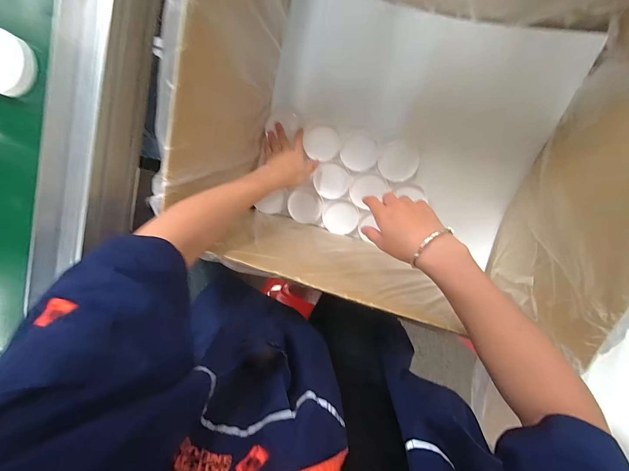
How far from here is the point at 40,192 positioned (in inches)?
13.67

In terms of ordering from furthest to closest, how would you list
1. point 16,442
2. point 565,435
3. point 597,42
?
point 597,42 > point 565,435 > point 16,442

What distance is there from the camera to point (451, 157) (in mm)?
552

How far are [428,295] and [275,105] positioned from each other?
452 mm

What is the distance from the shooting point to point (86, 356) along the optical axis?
0.154 metres

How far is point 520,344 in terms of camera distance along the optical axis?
26.7 cm

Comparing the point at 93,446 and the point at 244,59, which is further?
the point at 244,59

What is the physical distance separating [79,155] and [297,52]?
403mm

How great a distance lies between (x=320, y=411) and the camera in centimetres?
23.2

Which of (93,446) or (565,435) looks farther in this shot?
(565,435)

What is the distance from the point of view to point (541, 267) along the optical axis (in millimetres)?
402

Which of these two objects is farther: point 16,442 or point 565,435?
point 565,435

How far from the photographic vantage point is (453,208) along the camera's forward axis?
563 millimetres

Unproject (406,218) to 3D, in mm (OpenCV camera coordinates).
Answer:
(111, -21, 330)

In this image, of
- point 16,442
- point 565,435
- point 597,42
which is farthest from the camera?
point 597,42

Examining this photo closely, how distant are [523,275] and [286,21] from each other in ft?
1.973

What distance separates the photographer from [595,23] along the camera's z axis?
40.7cm

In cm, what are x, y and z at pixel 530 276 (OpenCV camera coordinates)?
(32.8, 6.2, 41.9)

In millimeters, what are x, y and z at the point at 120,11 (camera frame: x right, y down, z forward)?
(-259, -299, 368)

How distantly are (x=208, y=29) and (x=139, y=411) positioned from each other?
0.385 metres

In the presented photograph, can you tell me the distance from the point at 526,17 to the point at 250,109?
1.465ft

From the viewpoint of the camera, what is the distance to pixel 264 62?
0.471 m

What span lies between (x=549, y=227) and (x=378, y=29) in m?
0.431
